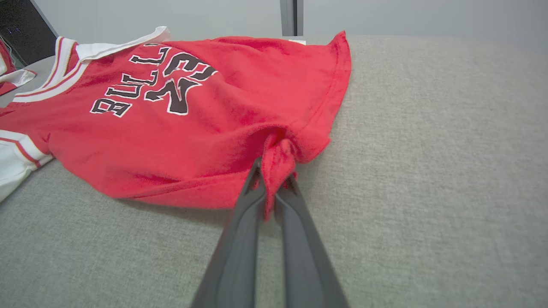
Comparing the spot at pixel (222, 142) and the spot at pixel (338, 232), the smaller distance from the camera belongs to the spot at pixel (338, 232).
The image puts the spot at pixel (143, 237) at a depth of five inches.
The depth at the spot at pixel (467, 252) is four inches.
The depth of the spot at pixel (503, 202) is five inches.
Looking through the camera, the spot at pixel (380, 182) is about six inches away.
In camera coordinates, the spot at pixel (256, 22) has a depth of twenty-five inches.
